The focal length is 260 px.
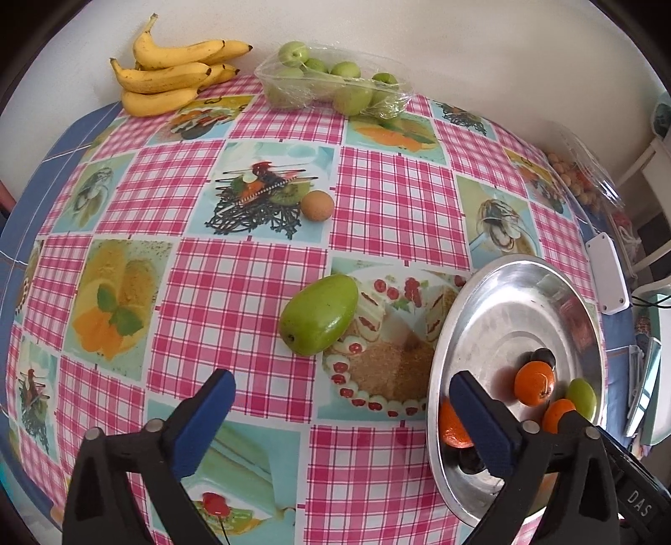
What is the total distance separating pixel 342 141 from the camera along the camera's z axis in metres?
0.235

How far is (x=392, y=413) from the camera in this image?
159mm

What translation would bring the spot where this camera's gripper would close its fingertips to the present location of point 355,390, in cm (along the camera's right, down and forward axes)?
(1.0, 2.8, 3.2)

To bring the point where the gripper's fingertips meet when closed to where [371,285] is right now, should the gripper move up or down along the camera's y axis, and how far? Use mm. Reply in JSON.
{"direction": "up", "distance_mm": 42}

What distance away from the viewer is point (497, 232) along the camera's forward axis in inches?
8.88

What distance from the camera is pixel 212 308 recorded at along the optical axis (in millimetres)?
167

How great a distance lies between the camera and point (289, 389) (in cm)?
15.7

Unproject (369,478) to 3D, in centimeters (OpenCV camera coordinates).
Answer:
(2.0, 12.4, 14.1)

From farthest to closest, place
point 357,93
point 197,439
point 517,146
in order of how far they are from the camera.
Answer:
point 517,146, point 357,93, point 197,439

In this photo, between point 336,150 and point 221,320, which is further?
point 336,150

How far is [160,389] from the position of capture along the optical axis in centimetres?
14.2

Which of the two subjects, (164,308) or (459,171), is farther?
(459,171)

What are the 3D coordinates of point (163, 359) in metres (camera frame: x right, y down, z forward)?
(-0.127, 0.046, 0.149)

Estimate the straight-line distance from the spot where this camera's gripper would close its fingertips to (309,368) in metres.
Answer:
0.041

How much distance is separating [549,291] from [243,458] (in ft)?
0.971

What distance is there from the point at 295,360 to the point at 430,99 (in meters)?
0.425

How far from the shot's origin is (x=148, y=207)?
186 mm

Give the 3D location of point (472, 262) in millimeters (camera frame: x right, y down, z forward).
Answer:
(118, -30, 208)

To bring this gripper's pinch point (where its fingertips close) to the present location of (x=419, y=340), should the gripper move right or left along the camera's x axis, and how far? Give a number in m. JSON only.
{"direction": "right", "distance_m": 0.058}

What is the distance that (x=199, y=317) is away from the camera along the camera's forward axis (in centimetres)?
16.4

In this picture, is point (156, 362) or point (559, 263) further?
point (559, 263)

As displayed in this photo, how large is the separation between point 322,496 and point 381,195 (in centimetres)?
24.4

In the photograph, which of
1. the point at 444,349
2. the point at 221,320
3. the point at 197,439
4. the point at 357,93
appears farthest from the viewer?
the point at 357,93

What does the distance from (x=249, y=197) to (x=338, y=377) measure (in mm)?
163

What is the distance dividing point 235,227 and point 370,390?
6.29 inches

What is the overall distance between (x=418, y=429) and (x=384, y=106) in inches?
12.21

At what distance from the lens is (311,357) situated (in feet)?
0.546
